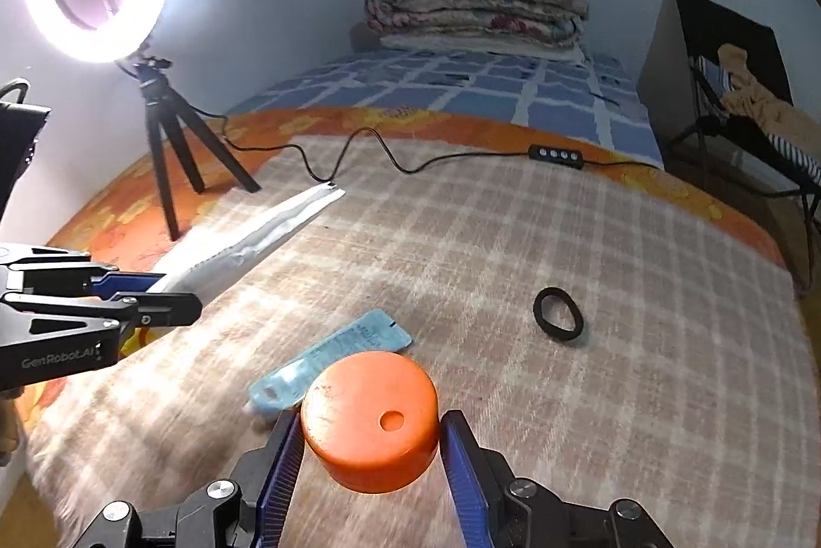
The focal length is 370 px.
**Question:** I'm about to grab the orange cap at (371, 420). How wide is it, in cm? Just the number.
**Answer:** 4

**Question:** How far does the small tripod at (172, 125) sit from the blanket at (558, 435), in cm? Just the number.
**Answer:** 45

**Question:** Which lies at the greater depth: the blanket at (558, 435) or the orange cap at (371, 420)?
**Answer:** blanket

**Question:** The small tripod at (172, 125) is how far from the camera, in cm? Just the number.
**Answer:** 32

